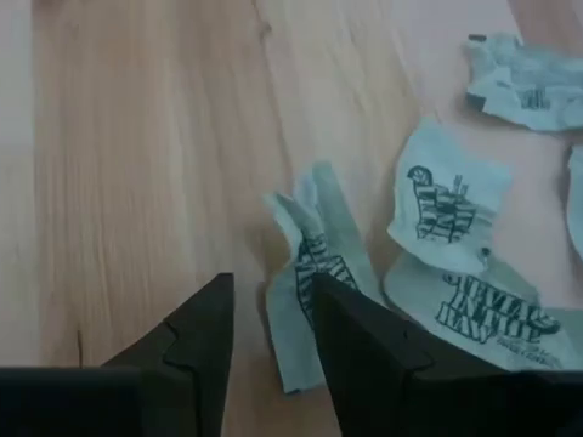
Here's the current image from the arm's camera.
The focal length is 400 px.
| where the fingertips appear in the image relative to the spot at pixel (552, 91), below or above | below |
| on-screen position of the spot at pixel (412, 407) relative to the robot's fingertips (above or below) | below |
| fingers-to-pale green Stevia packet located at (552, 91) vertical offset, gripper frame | 5.0 cm up |
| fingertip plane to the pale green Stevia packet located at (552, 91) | 5.2 cm |
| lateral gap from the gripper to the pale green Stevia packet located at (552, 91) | 10.3 cm to the right |
